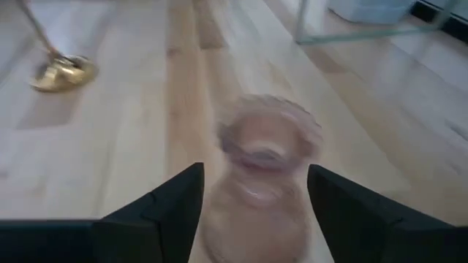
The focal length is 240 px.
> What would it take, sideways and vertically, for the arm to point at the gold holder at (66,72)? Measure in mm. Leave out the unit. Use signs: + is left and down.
[197, -27]
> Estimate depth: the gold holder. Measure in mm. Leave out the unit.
262
